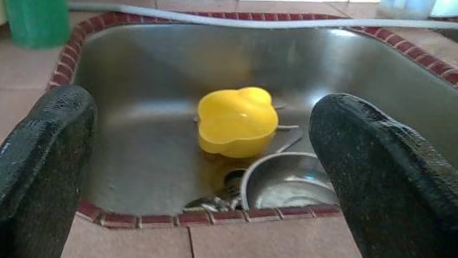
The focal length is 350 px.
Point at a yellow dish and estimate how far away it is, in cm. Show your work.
Location: (238, 118)
Edges: (198, 122), (277, 122)
Apparent size = 277 - 198 = 79 px
Actual size: about 10.4 cm
Distance from the camera = focal length * actual size / apparent size = 350 * 10.4 / 79 = 46.1 cm
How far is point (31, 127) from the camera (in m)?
0.072
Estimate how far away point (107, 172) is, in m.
0.408
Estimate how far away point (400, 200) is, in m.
0.065
